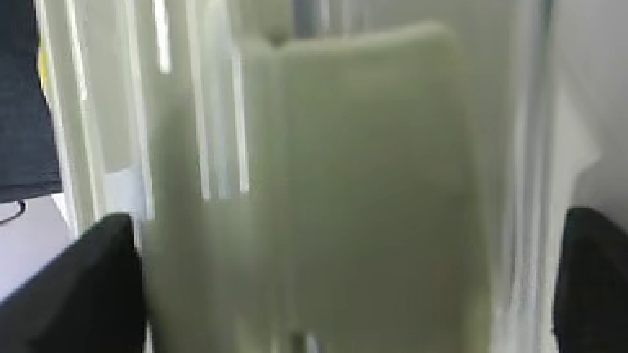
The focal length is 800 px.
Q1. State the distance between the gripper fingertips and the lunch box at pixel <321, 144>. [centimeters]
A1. 4.4

